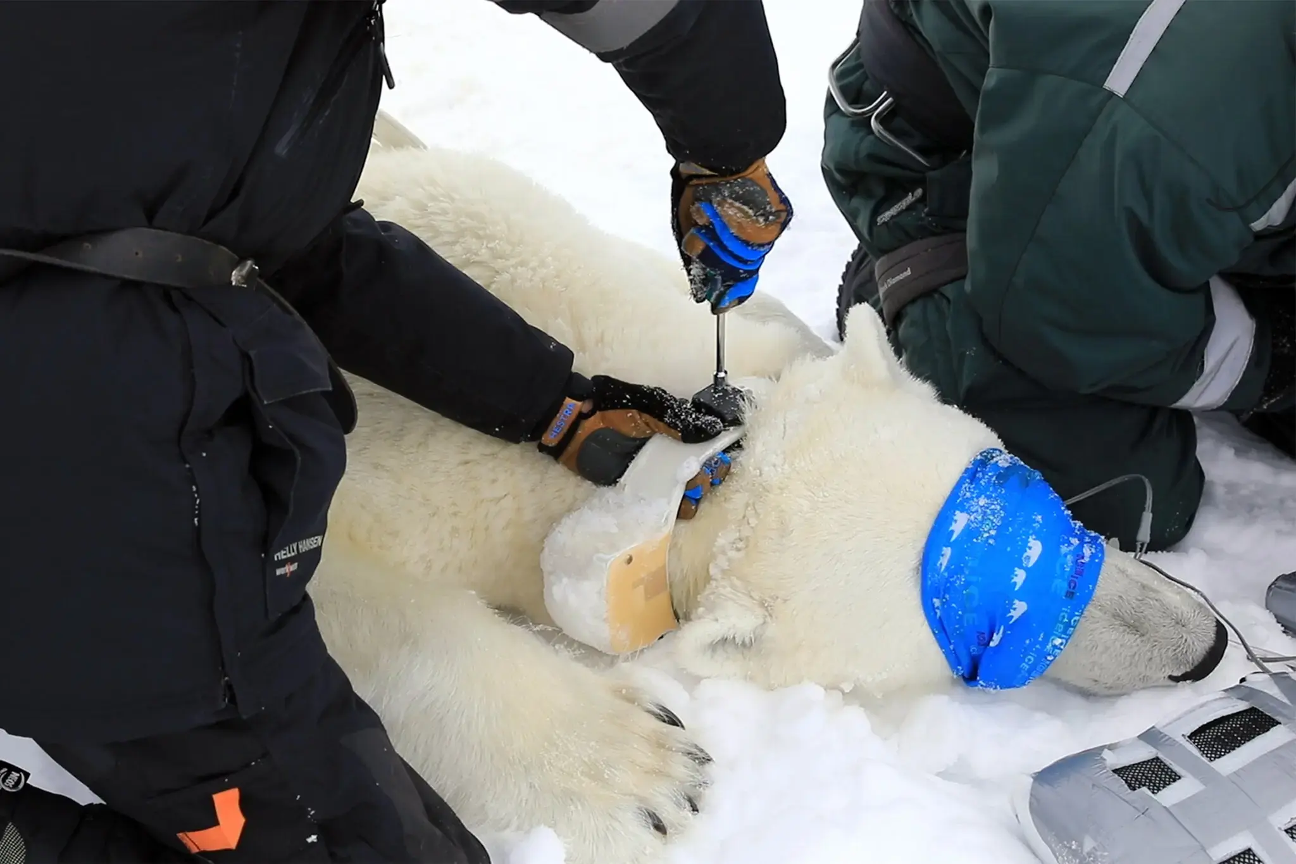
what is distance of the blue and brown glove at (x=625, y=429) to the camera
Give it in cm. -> 95.9
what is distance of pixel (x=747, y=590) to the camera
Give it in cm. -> 91.3
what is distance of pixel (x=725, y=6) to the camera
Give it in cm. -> 76.0
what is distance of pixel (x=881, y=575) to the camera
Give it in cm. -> 89.6
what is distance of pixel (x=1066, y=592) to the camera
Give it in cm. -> 87.0
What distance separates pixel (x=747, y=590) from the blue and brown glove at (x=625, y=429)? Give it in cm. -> 15.5
